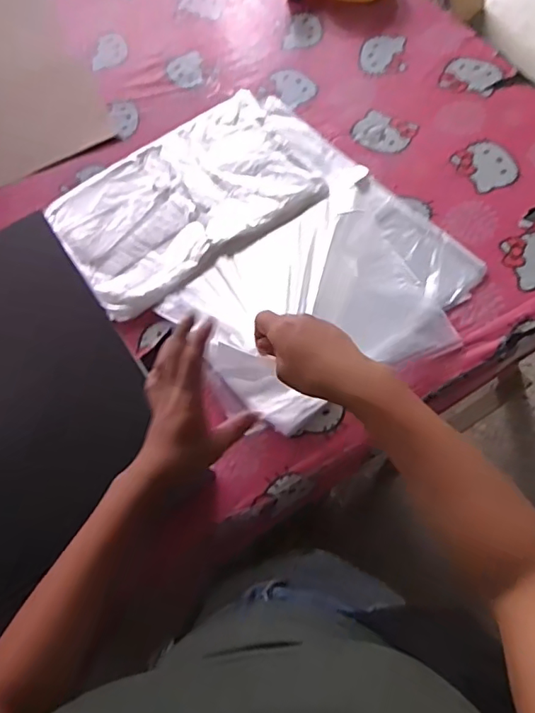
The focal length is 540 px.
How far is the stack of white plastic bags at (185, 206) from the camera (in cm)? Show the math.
Edges: (78, 270), (284, 140)
True size ~ 31.5 cm
Apparent size = sqrt((284 - 78)**2 + (270 - 140)**2) = 244 px
Distance from the camera = focal length * true size / apparent size = 540 * 31.5 / 244 = 69.7 cm
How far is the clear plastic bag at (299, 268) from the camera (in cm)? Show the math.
Edges: (223, 383), (439, 228)
True size ~ 29.6 cm
Apparent size = sqrt((439 - 223)**2 + (383 - 228)**2) = 266 px
Distance from the camera = focal length * true size / apparent size = 540 * 29.6 / 266 = 60.1 cm
